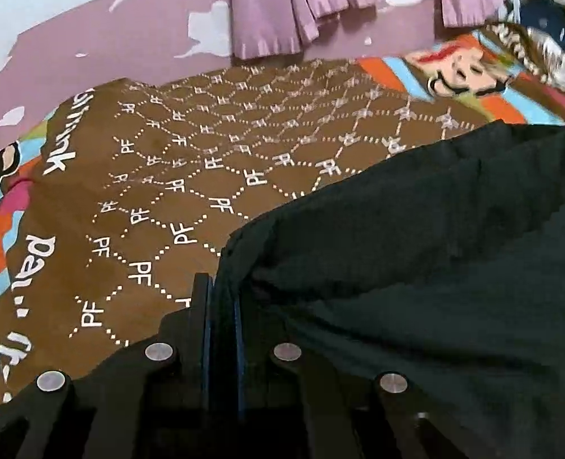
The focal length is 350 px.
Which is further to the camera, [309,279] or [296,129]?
[296,129]

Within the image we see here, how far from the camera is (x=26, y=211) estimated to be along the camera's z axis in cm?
49.8

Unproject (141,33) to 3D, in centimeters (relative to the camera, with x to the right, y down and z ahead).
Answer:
(-37.7, -54.7, 79.8)

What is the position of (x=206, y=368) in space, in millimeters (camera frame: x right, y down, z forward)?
(-16, 32, 73)

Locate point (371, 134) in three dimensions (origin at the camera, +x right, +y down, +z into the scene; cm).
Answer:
(13.5, -13.6, 48.9)

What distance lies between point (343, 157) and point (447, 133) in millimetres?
167

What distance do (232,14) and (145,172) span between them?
589 mm

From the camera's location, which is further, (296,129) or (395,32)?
(395,32)

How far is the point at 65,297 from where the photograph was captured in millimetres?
329

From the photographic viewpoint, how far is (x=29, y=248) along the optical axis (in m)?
0.43

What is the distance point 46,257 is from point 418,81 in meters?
0.89

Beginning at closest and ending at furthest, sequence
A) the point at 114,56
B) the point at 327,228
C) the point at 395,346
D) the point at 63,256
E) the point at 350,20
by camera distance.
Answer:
the point at 395,346 < the point at 327,228 < the point at 63,256 < the point at 114,56 < the point at 350,20

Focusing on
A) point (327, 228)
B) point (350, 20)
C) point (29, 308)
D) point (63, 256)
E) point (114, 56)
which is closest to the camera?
point (327, 228)

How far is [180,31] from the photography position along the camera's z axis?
2.728 feet

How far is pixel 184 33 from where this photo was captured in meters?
0.84

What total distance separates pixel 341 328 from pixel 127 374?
0.313 ft

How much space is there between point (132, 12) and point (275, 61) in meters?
0.44

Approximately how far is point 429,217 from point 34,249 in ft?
1.69

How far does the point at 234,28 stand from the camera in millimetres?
834

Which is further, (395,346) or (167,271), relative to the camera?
(167,271)

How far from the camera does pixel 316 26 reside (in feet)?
2.64

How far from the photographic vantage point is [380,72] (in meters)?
0.77

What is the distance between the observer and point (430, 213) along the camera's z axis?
156mm
